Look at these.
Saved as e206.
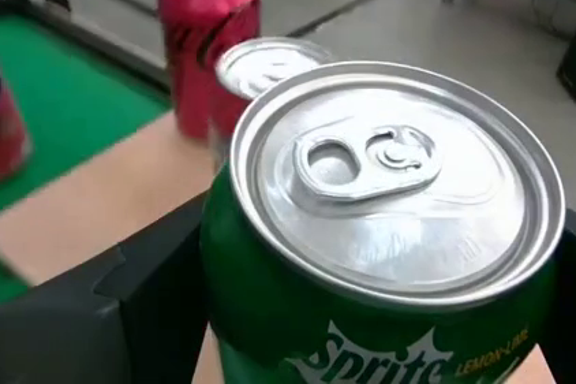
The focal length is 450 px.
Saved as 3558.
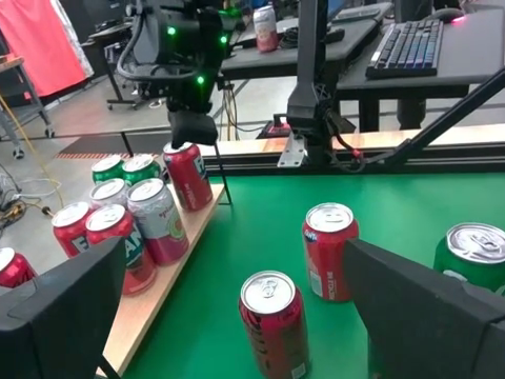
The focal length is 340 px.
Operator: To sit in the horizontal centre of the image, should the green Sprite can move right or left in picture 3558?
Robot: left
